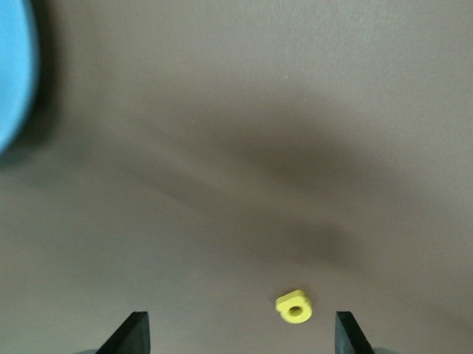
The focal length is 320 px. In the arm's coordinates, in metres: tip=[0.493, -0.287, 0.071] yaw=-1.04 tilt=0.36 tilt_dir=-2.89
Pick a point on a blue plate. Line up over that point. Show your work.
Blue plate: pixel (19, 41)
Spot straight below the gripper: (259, 238)
Error right in the picture ≈ -0.132 m
Error up in the picture ≈ 0.134 m
Picture right, in the arm's axes = (cos(yaw), sin(yaw)) = (cos(-1.04), sin(-1.04)) = (0.506, -0.862)
Picture up, in the arm's axes = (-sin(yaw), cos(yaw)) = (0.862, 0.506)
Move = error right * picture right + error up * picture up = -0.132 * (0.506, -0.862) + 0.134 * (0.862, 0.506) = (0.049, 0.182) m
Target = tip + move = (0.493, -0.287) + (0.049, 0.182) = (0.542, -0.105) m
Length of the move = sqrt(0.049^2 + 0.182^2) = 0.188 m
Lined up before moving (within 0.02 m)? 0.188 >= 0.02, so no
